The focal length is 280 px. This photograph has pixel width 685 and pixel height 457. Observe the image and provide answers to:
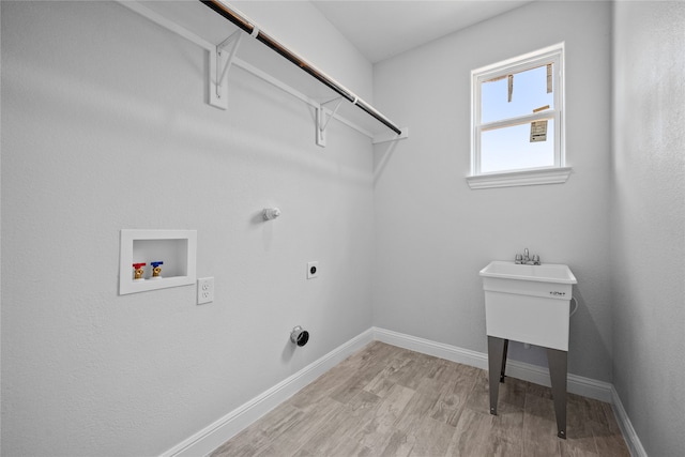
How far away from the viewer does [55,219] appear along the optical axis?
92 centimetres

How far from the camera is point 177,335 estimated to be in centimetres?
123

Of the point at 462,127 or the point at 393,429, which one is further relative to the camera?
the point at 462,127

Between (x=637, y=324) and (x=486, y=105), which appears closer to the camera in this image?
(x=637, y=324)

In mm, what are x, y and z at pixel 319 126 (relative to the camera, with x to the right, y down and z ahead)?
(-162, -716, 1979)

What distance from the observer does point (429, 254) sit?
92.7 inches

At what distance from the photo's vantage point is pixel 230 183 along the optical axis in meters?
1.43

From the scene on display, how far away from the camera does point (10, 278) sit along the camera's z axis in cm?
84

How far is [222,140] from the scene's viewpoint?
1.40 metres

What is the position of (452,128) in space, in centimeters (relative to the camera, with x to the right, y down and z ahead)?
(88, -79, 224)

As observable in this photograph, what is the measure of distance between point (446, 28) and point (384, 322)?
251cm

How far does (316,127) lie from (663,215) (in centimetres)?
178

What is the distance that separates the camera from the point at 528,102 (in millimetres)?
2061

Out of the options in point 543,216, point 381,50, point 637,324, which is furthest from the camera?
point 381,50

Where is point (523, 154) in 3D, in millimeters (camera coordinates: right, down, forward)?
(1326, -540, 2055)

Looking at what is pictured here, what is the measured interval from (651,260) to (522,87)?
154 centimetres

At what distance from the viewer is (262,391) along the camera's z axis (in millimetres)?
1595

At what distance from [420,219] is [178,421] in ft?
6.65

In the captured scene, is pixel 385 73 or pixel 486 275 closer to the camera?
pixel 486 275

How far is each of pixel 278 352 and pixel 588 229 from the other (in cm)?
207

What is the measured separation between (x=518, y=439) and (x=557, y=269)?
3.26 feet

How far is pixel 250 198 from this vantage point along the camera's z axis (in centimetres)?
154

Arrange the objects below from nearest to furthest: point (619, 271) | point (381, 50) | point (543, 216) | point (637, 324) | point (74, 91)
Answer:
point (74, 91)
point (637, 324)
point (619, 271)
point (543, 216)
point (381, 50)
